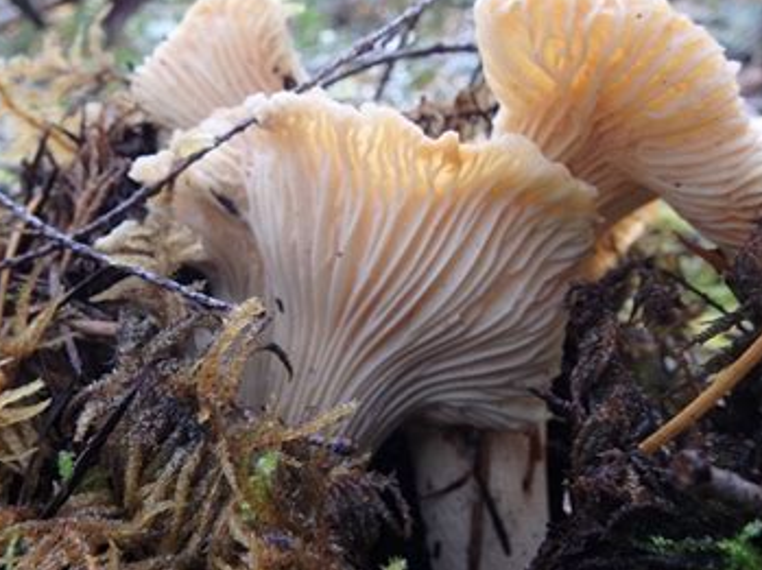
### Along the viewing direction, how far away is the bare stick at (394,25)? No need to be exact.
Estimated at 0.22 m.

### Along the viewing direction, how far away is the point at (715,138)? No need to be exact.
Estimated at 0.20 m.

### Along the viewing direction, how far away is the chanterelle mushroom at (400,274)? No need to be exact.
Estimated at 0.20 m.

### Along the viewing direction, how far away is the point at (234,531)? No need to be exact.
Estimated at 0.17 m.

